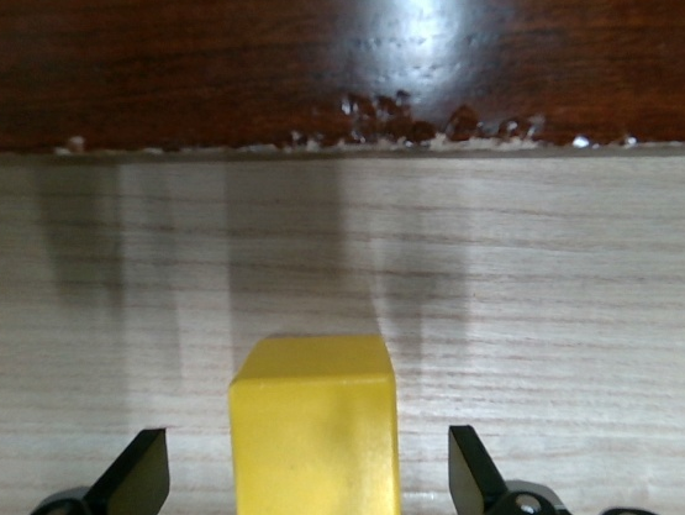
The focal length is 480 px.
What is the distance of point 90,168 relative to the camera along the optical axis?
0.179 metres

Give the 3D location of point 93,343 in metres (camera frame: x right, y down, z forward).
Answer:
(-0.097, 0.034, 0.184)

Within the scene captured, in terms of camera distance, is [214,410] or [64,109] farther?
[214,410]

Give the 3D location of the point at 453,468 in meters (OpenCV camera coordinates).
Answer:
(0.033, 0.063, 0.143)

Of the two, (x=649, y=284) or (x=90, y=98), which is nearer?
(x=90, y=98)

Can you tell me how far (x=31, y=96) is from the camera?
93 mm

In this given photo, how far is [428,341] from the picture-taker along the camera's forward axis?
18.5 cm

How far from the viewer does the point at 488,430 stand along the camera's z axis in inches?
7.43

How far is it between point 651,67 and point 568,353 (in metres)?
0.123

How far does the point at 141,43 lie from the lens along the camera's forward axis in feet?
0.306

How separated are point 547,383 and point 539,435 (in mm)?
21

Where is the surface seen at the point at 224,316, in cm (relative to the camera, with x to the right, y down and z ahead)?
(-4.6, 2.3, 18.3)

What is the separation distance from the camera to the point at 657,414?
188 millimetres

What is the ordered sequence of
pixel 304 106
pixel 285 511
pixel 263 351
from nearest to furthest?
pixel 304 106 → pixel 285 511 → pixel 263 351

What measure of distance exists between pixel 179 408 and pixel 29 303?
7.1 cm

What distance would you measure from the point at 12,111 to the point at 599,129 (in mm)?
115

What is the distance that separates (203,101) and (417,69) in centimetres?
4.2

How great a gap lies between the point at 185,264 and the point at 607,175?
0.164 metres

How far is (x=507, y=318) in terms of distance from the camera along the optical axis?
18.4 centimetres

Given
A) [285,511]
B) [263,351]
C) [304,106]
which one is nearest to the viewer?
[304,106]

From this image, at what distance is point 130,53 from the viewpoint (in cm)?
9.3

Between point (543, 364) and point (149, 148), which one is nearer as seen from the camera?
point (149, 148)

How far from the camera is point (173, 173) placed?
0.179 meters
